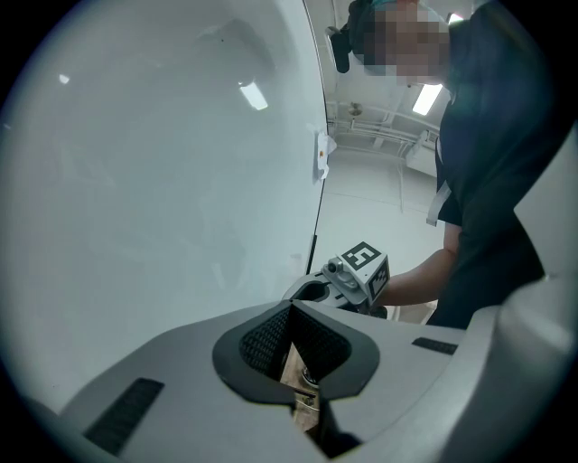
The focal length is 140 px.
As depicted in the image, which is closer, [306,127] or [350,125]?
[306,127]

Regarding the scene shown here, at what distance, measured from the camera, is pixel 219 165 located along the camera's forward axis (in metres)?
0.11

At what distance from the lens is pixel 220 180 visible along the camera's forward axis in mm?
114

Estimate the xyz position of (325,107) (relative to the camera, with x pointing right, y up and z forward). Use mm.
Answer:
(175, 589, 500)

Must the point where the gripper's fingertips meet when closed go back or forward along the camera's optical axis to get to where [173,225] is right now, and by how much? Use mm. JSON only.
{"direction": "back", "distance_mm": 30}

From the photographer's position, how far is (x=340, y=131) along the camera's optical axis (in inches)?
76.59

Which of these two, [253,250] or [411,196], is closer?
[253,250]

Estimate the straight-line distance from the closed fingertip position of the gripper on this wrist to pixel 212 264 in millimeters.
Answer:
86

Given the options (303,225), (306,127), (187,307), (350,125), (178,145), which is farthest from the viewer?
(350,125)

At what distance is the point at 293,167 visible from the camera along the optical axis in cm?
28.0

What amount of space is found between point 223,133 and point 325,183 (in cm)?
241.4

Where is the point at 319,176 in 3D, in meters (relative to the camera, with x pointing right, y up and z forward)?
(0.118, 0.210, 0.495)

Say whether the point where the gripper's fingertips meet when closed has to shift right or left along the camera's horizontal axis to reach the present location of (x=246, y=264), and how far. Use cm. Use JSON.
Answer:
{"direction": "left", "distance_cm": 6.7}

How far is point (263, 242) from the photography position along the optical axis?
219 mm

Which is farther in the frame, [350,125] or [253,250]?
[350,125]

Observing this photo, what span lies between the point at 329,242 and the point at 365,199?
967 mm

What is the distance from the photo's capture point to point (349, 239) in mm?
2059

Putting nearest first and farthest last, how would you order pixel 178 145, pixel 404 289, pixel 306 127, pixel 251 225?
1. pixel 178 145
2. pixel 251 225
3. pixel 404 289
4. pixel 306 127

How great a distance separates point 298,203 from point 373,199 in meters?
2.25

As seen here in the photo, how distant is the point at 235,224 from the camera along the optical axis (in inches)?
5.78

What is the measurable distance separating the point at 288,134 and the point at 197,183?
0.670 ft

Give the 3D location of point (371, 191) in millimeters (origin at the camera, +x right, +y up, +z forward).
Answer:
(1425, 693, 2082)

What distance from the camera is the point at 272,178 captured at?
205mm

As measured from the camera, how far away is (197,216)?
99mm

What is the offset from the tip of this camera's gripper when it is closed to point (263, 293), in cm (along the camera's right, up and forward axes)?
(-5.8, -6.9, 14.4)

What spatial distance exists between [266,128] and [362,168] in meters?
2.62

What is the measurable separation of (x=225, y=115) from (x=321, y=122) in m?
0.55
